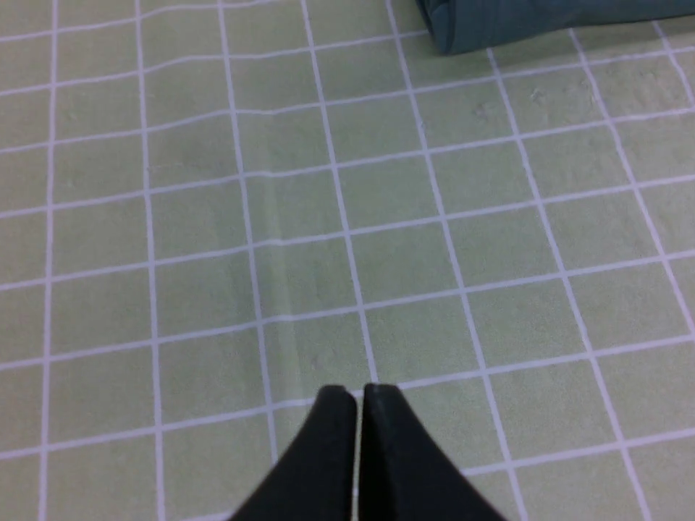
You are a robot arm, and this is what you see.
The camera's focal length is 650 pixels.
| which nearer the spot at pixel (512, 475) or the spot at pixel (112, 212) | The spot at pixel (512, 475). |
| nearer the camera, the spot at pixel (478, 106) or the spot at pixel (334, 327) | The spot at pixel (334, 327). |
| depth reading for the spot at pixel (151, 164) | 33.7 cm. |
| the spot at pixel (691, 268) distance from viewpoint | 30.7 cm. |
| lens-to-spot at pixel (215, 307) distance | 30.2 cm. |
